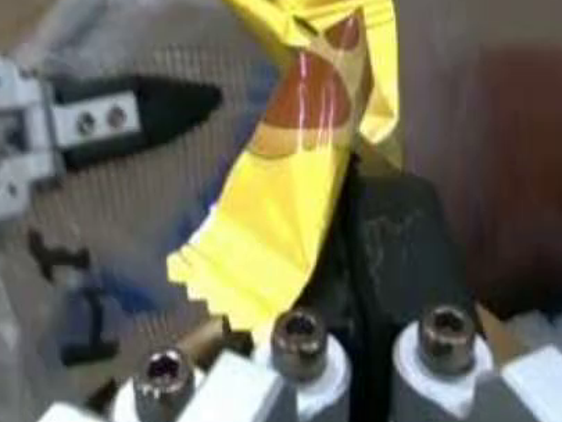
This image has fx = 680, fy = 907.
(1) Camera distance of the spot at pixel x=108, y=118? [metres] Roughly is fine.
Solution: I'd estimate 0.22 metres.
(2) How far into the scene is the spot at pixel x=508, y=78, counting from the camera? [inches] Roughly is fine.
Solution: Roughly 9 inches from the viewpoint.
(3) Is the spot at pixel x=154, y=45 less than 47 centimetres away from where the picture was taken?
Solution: yep
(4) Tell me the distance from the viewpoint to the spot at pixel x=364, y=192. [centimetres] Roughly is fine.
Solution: 12 centimetres from the camera.
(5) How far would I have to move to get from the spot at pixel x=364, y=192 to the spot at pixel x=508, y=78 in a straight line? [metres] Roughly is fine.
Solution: They're about 0.13 metres apart.
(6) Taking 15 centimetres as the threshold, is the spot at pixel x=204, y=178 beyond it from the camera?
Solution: yep
